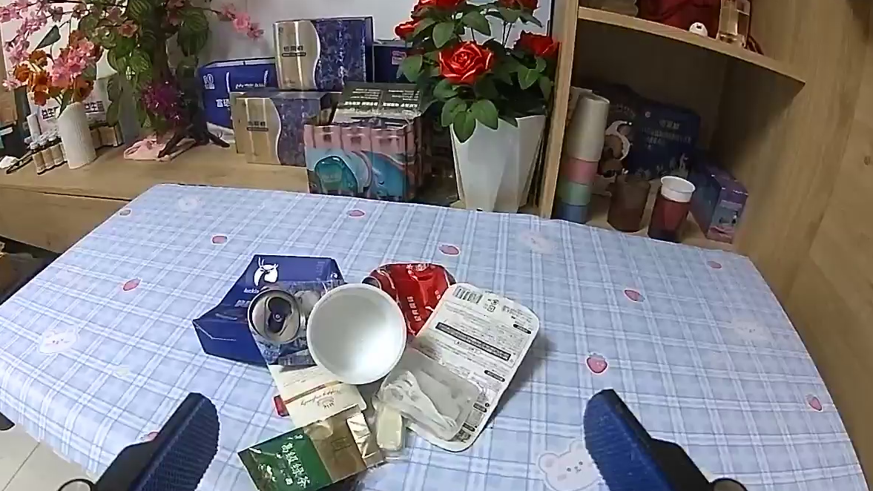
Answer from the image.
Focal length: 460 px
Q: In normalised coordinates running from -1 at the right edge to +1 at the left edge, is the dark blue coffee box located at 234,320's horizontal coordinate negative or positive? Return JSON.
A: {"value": "positive"}
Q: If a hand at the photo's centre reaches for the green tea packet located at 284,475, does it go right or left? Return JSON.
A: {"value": "left"}
